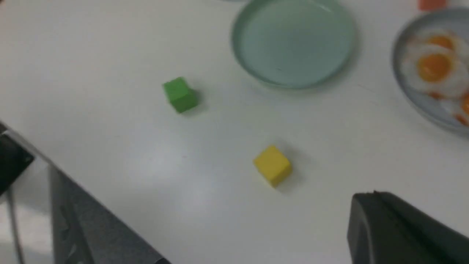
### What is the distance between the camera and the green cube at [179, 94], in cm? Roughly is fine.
49 cm

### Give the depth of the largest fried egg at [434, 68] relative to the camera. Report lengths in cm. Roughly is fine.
45 cm

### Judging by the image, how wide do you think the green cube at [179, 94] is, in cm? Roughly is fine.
4 cm

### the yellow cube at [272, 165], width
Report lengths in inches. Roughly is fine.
2 in

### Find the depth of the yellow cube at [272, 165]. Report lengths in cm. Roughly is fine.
42 cm

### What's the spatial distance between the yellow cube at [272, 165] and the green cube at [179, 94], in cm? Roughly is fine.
18 cm

